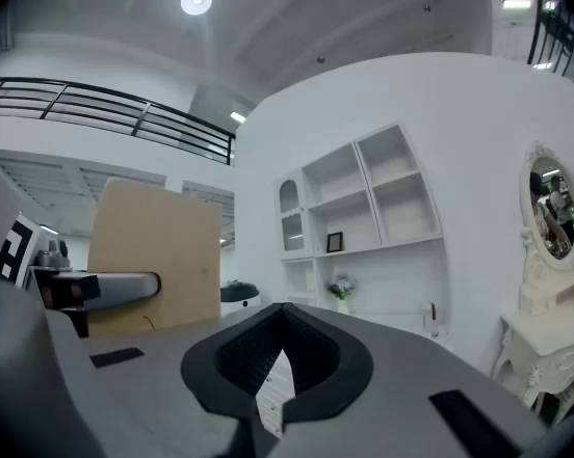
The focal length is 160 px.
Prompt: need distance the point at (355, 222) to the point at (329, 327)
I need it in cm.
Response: The segment joining the point at (355, 222) and the point at (329, 327) has a length of 107 cm.

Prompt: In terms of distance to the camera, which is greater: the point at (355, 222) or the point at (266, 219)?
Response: Seen from the camera, of the point at (355, 222) and the point at (266, 219) the further one is the point at (266, 219).

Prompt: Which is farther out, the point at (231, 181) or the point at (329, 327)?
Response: Of the pair the point at (231, 181) and the point at (329, 327), the one farther out is the point at (231, 181).

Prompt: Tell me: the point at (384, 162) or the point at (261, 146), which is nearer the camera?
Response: The nearer to the camera, of the point at (384, 162) and the point at (261, 146), is the point at (384, 162).

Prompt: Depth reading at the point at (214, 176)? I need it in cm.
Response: The z-distance from the camera to the point at (214, 176) is 210 cm.

